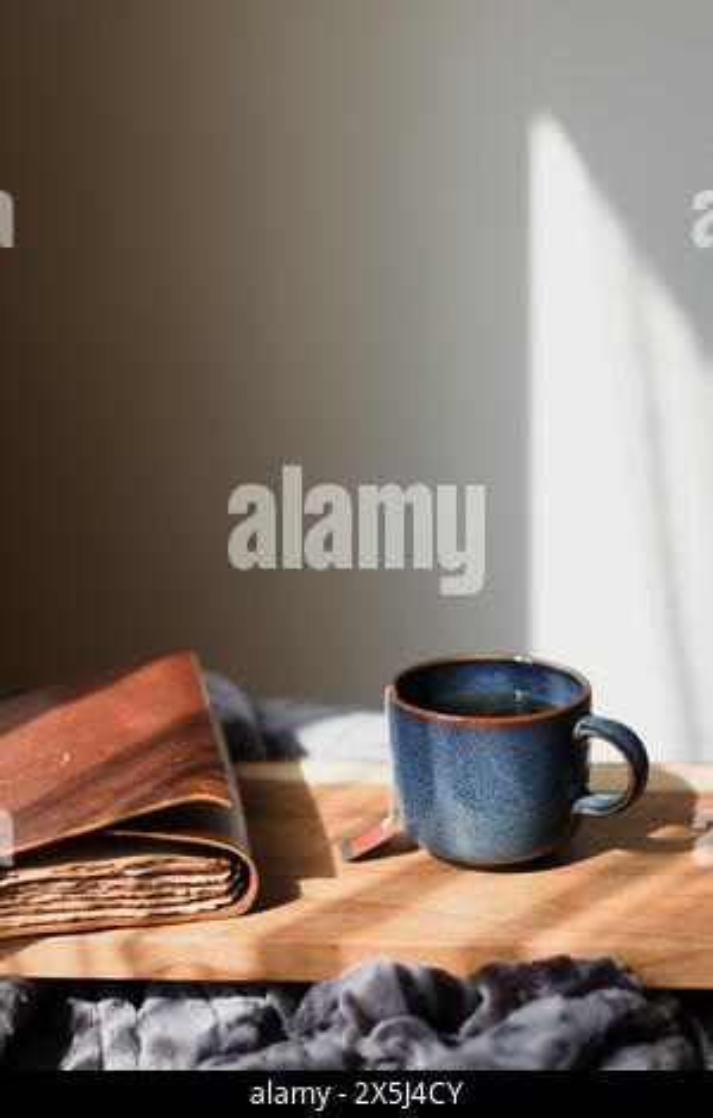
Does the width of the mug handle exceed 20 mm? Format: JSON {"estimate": true}
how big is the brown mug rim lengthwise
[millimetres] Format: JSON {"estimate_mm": 93}
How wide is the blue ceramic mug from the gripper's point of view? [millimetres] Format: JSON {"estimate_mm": 91}
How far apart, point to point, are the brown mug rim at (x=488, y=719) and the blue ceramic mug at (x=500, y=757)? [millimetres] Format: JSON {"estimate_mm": 18}
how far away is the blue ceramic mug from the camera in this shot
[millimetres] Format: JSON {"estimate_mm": 875}
